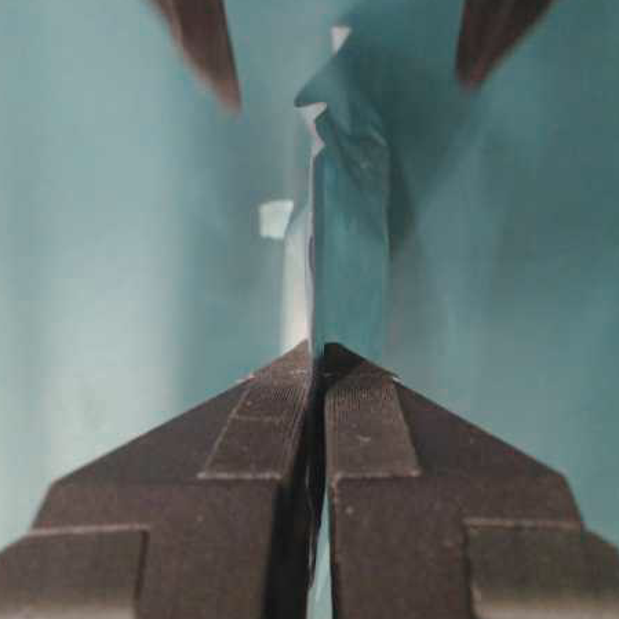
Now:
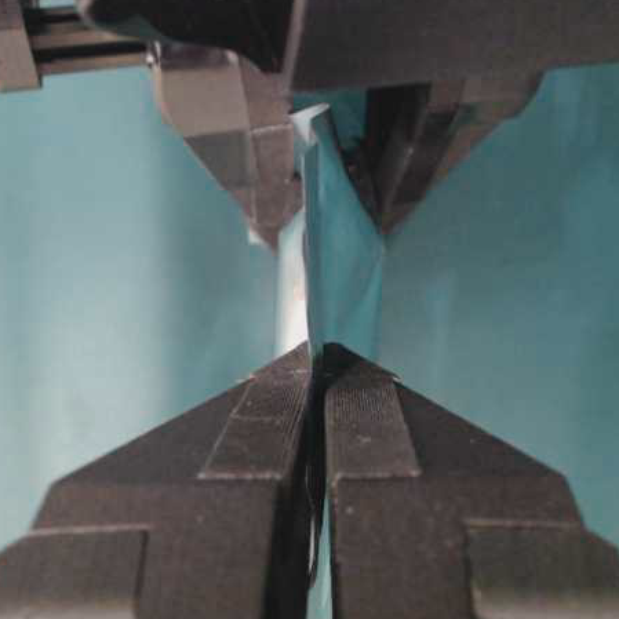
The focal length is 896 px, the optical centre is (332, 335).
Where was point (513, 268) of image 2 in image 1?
[524, 267]
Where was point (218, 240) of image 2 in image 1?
[227, 240]
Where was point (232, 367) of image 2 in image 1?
[241, 367]
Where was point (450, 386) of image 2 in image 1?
[460, 386]
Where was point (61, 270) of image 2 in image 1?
[70, 270]
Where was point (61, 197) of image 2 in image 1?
[69, 197]
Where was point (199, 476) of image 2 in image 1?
on the gripper
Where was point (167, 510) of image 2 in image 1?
on the gripper
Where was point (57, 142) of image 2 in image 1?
[65, 142]
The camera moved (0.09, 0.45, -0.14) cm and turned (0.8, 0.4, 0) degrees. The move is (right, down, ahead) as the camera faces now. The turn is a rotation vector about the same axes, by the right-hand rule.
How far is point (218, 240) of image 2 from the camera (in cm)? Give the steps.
Same point in image 1: (227, 240)
Lens distortion: small
With the camera's turn undone = (227, 240) rotated by (-0.8, -0.4, 0) degrees = (221, 253)
Disparity in y = 253 − 240 = 13 px
Pixels from centre = 253 − 335 = -82 px
Depth = (focal length × move down − pixels from centre × move ahead) / disparity = (896 × 0.45 − (-82) × (-0.14)) / 13 = (403.2 − 11.48) / 13 = 391.72 / 13 = 30.1 cm
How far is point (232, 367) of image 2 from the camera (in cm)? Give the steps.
Same point in image 1: (241, 367)
Lens distortion: small
With the camera's turn undone = (241, 367) rotated by (-0.8, -0.4, 0) degrees = (235, 380)
Disparity in y = 380 − 367 = 13 px
Pixels from centre = 380 − 335 = 45 px
Depth = (focal length × move down − pixels from centre × move ahead) / disparity = (896 × 0.45 − 45 × (-0.14)) / 13 = (403.2 − (-6.3)) / 13 = 409.5 / 13 = 31.5 cm
